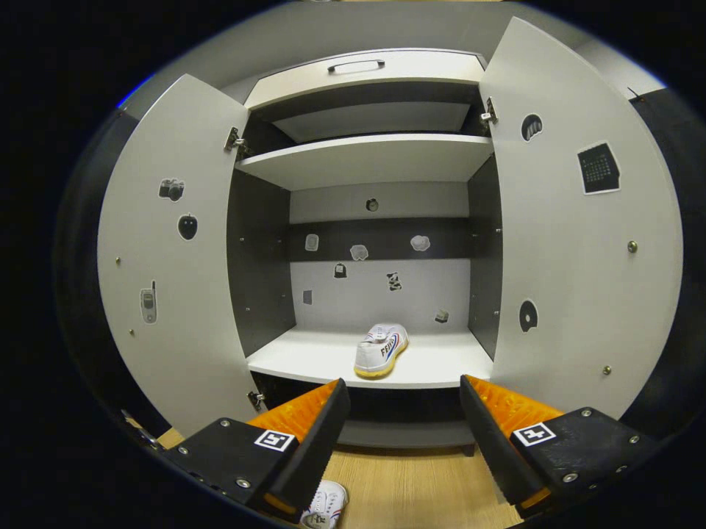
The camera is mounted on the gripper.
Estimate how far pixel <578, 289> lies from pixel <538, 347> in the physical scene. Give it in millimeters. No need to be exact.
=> 68 millimetres.
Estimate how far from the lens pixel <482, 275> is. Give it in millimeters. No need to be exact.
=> 312 millimetres.
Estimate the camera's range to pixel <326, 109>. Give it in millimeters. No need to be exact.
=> 313 millimetres.
